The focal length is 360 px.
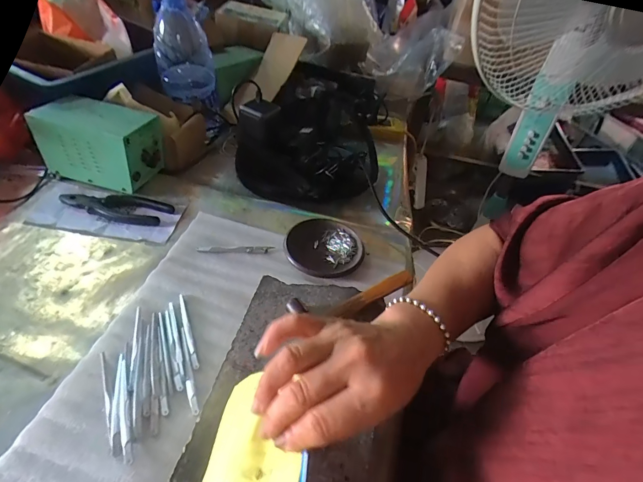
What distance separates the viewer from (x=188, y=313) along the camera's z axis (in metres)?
0.433

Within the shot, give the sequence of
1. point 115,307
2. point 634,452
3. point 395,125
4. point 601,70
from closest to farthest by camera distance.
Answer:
1. point 634,452
2. point 115,307
3. point 601,70
4. point 395,125

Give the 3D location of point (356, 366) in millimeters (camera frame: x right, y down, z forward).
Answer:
(22, 78, 224)

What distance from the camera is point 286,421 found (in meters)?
0.225

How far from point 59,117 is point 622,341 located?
69.1cm

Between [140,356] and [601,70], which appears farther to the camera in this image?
[601,70]

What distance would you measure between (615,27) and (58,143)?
0.780 metres

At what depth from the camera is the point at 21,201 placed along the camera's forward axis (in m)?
0.550

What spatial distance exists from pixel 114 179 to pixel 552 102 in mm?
728

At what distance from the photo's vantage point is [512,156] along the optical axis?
2.581 feet

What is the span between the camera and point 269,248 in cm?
52.4

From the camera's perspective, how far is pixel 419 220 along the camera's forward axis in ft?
4.607

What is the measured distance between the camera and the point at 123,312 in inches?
16.89

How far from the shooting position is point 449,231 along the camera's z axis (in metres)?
1.379

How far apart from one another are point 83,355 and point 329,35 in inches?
35.70

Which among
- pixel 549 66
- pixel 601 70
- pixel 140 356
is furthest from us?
pixel 549 66

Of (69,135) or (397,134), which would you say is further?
(397,134)

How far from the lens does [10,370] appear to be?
374 millimetres

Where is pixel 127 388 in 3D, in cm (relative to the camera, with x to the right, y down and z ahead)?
(-19.6, 14.9, 36.2)

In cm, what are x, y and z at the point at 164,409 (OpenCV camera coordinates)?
(-15.6, 16.6, 35.5)

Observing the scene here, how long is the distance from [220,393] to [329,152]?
44.9cm

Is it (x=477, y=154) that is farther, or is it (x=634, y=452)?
(x=477, y=154)

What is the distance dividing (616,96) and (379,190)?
402 millimetres
